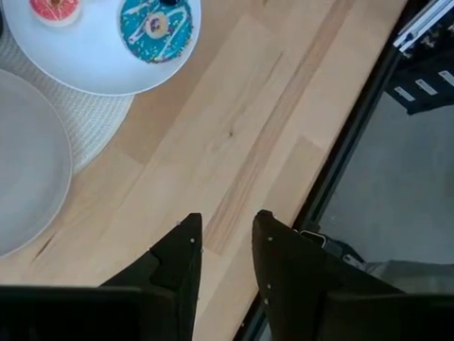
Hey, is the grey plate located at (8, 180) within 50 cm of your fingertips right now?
yes
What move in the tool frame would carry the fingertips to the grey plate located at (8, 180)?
19.0 cm left, 5.3 cm down, 18.3 cm forward
